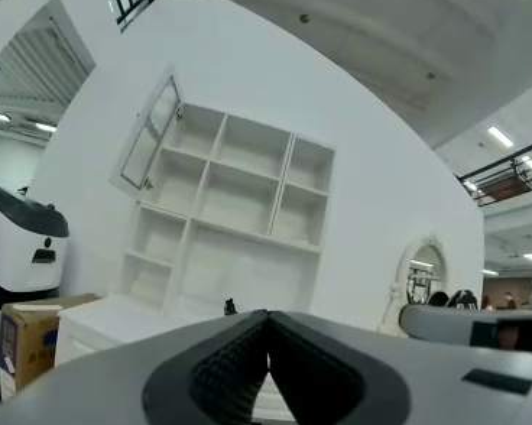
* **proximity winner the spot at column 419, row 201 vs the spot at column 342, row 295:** The spot at column 342, row 295.
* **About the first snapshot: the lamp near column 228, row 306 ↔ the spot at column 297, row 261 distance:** 0.6 metres.
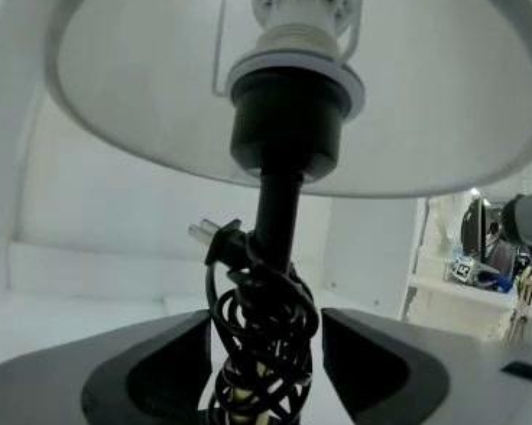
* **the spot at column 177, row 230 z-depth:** 0.4 metres.
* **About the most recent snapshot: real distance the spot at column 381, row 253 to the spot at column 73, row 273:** 0.6 metres.
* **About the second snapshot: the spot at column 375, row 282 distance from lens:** 0.5 metres.
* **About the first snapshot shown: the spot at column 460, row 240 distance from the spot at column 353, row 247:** 1.2 metres.
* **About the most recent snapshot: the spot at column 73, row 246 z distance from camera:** 0.3 metres.
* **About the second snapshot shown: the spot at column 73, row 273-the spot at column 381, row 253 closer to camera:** The spot at column 73, row 273.
